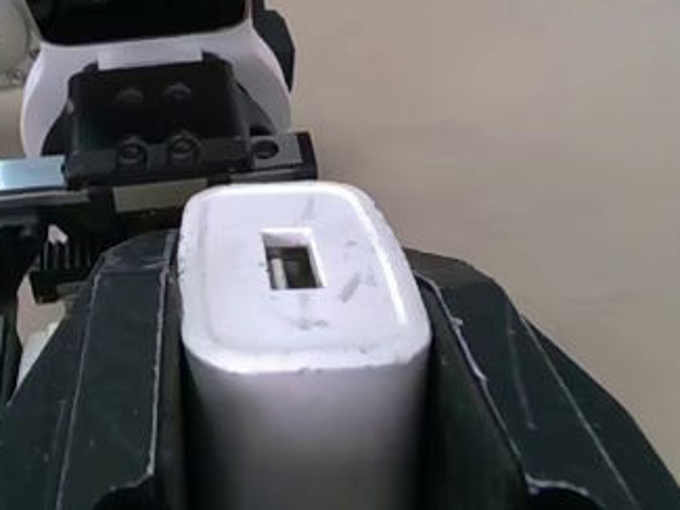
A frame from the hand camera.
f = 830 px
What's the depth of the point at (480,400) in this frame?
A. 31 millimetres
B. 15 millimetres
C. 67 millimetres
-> C.
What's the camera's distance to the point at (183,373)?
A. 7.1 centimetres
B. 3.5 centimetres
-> A.
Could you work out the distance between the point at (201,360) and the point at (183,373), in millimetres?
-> 4 millimetres
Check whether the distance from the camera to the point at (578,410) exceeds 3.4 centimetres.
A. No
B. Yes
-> B.
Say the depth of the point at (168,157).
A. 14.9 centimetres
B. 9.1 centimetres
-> A.
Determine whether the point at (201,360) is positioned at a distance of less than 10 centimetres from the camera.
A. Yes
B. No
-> A.
